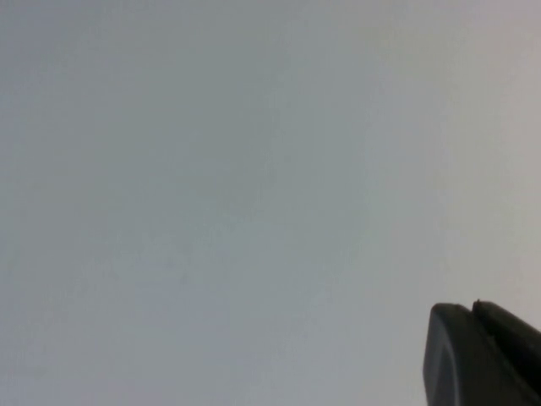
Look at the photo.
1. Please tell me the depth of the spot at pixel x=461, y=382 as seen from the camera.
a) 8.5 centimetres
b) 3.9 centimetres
a
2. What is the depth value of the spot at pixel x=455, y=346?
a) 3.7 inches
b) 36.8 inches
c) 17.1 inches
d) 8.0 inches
a
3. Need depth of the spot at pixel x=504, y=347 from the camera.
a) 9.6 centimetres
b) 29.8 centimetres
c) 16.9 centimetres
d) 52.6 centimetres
a
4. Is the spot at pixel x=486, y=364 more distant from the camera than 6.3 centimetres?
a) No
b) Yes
b
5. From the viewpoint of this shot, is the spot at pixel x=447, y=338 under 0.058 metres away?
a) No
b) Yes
a
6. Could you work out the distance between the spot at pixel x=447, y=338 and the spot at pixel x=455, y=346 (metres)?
0.006 metres
